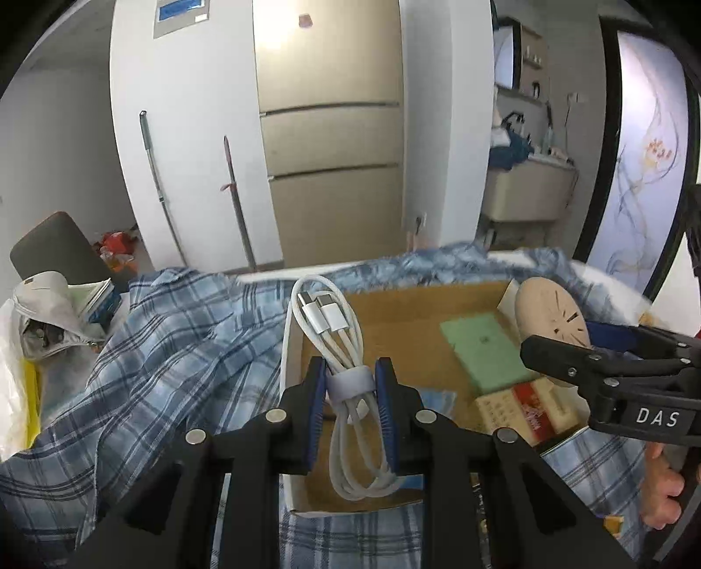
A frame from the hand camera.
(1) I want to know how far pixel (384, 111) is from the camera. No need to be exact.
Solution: about 81 centimetres
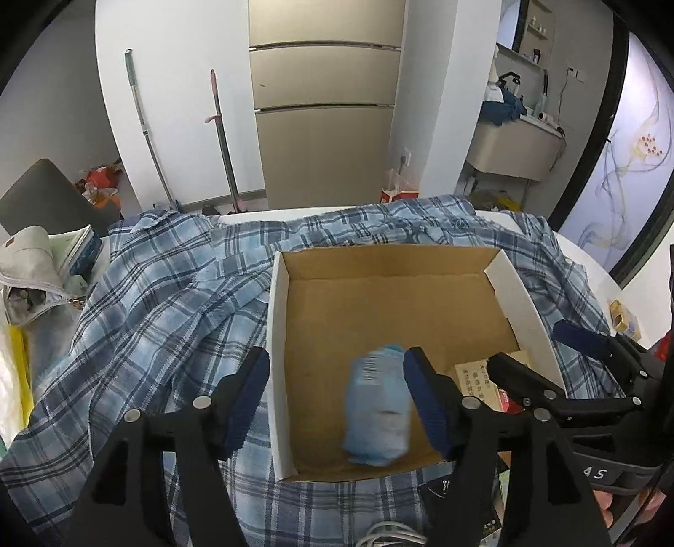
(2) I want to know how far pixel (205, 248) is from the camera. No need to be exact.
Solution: about 28 centimetres
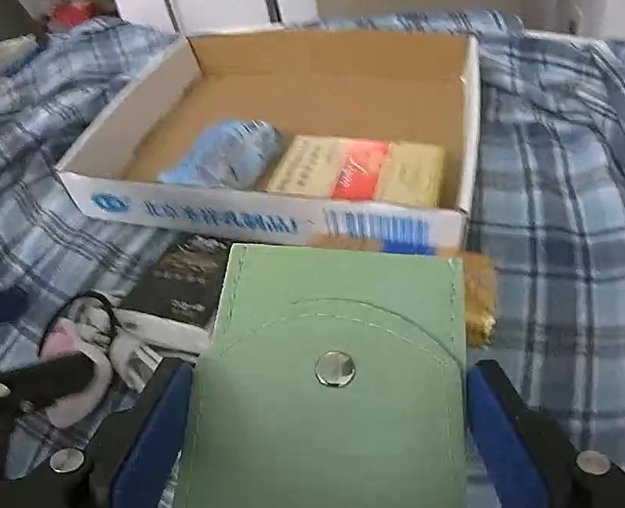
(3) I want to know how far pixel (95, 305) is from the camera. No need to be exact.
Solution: about 24 centimetres
